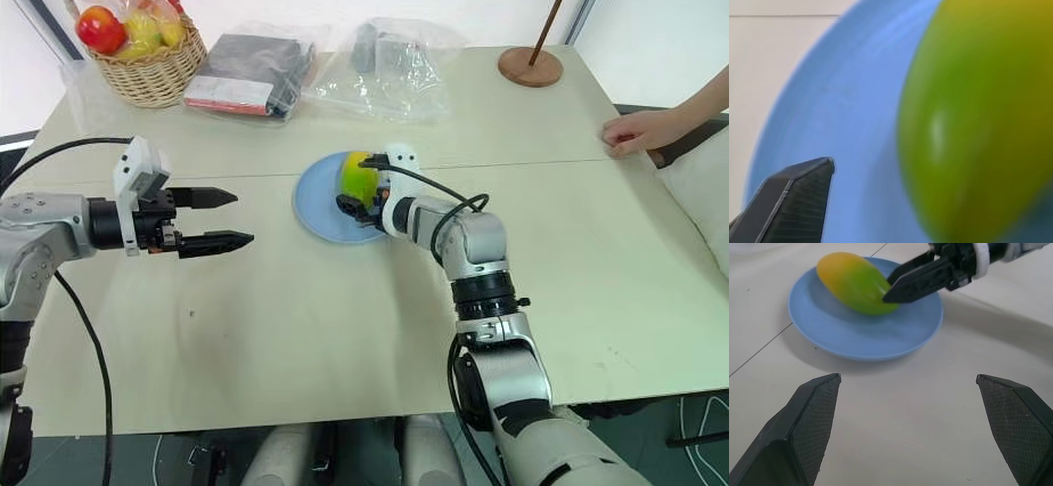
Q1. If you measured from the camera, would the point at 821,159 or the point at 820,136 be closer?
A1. Of the point at 821,159 and the point at 820,136, nearest the camera position is the point at 821,159.

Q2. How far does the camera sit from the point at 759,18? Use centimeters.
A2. The camera is separated from the point at 759,18 by 27.1 cm.

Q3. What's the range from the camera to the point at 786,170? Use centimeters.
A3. As far as I can tell, the point at 786,170 is 8.4 cm from the camera.

